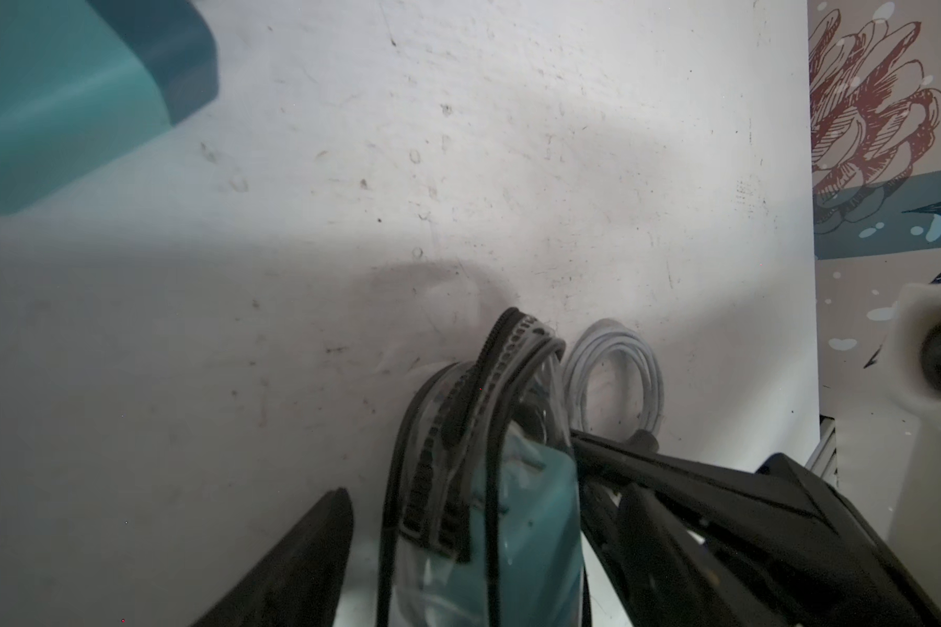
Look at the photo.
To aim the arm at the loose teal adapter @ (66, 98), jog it 6.2 cm to the left and 9.0 cm up.
